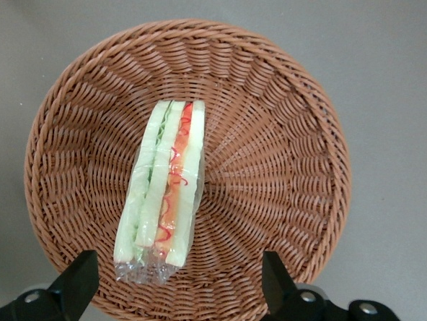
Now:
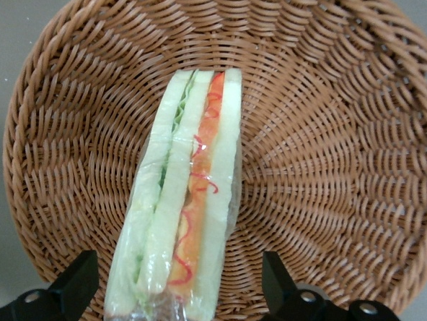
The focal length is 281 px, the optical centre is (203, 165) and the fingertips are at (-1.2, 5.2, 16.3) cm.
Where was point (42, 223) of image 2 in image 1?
[51, 216]
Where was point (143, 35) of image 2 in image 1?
[134, 75]
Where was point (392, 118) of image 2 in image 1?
[307, 136]
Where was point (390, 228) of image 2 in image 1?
[312, 213]
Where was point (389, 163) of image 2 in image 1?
[309, 167]
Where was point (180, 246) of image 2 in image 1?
[163, 218]
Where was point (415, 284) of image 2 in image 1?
[326, 250]
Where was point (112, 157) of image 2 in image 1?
[107, 165]
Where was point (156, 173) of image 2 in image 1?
[146, 172]
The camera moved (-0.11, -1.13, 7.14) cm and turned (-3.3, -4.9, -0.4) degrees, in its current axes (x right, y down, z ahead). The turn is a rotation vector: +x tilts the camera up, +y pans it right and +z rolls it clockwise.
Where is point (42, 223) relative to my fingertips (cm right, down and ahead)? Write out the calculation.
In image 1: (51, 216)
Lens distortion: small
Without the rotation = (51, 216) rotated by (3.3, 4.9, 0.4) degrees = (82, 197)
Disparity in x = 82 - 42 = 40 px
Pixels from centre = 82 - 203 = -121 px
Depth = (focal length * move right - pixels from centre * move ahead) / disparity = (281 * (-0.11) - (-121) * 7.14) / 40 = (-30.91 - (-863.94)) / 40 = 833.03 / 40 = 20.8 cm
Right of the camera = (x - centre x) * depth / focal length = (42 - 203) * 20.8 / 281 = -11.9 cm
Down from the camera = (y - centre y) * depth / focal length = (223 - 165) * 20.8 / 281 = 4.3 cm
Offset = (right, down, depth) - fingertips = (-11.9, 4.3, 20.8) - (-1.2, 5.2, 16.3) = (-10.7, -0.9, 4.5) cm
Between the fingers? no
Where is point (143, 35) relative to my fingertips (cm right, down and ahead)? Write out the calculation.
In image 1: (134, 75)
Lens distortion: small
Without the rotation = (134, 75) rotated by (3.3, 4.9, 0.4) degrees = (159, 58)
Disparity in y = 58 - 35 = 23 px
Pixels from centre = 58 - 165 = -107 px
Depth = (focal length * move down - pixels from centre * move ahead) / disparity = (281 * (-1.13) - (-107) * 7.14) / 23 = (-317.53 - (-763.98)) / 23 = 446.45 / 23 = 19.4 cm
Right of the camera = (x - centre x) * depth / focal length = (143 - 203) * 19.4 / 281 = -4.1 cm
Down from the camera = (y - centre y) * depth / focal length = (35 - 165) * 19.4 / 281 = -9.0 cm
Offset = (right, down, depth) - fingertips = (-4.1, -9.0, 19.4) - (-1.2, 5.2, 16.3) = (-2.9, -14.2, 3.1) cm
Between the fingers? no
